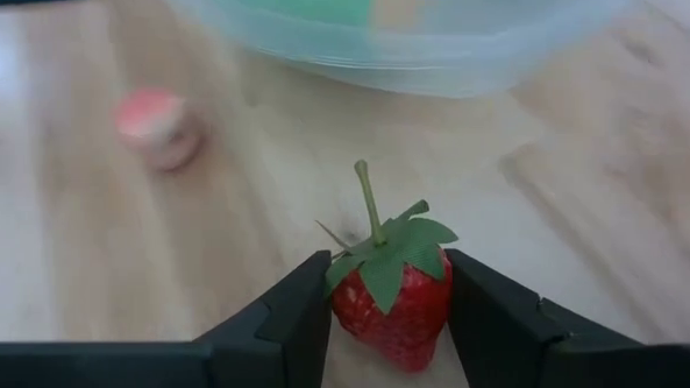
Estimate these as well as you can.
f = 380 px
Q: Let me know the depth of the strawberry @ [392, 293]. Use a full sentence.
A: Judging by eye, the strawberry @ [392, 293] is 3 in from the camera.
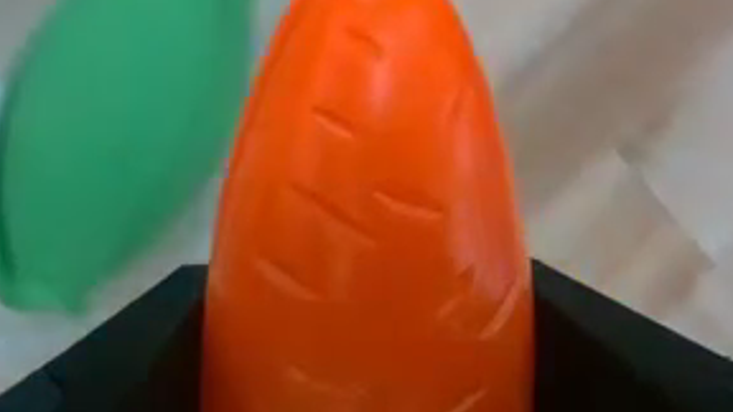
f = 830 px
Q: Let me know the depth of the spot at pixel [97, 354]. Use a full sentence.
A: Judging by eye, the spot at pixel [97, 354] is 3 in from the camera.
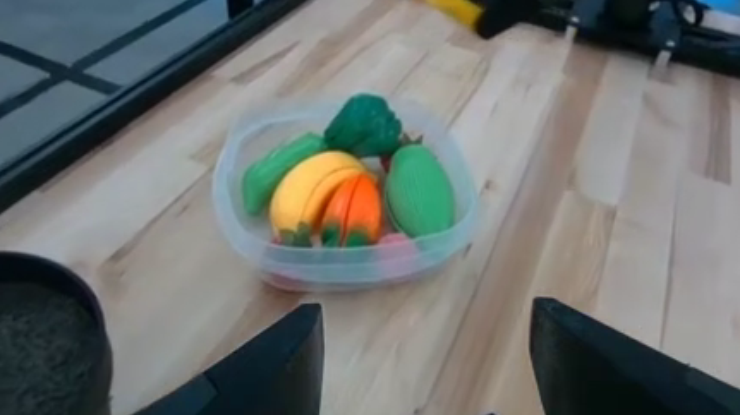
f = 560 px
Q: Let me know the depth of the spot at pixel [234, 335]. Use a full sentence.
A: Judging by eye, the spot at pixel [234, 335] is 13 in from the camera.
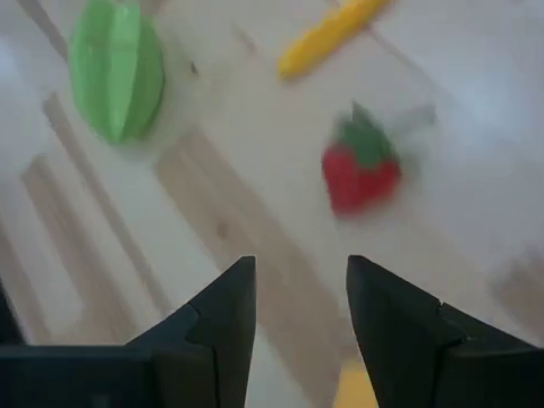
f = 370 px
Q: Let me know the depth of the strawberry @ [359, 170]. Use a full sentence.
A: Judging by eye, the strawberry @ [359, 170] is 5 in from the camera.
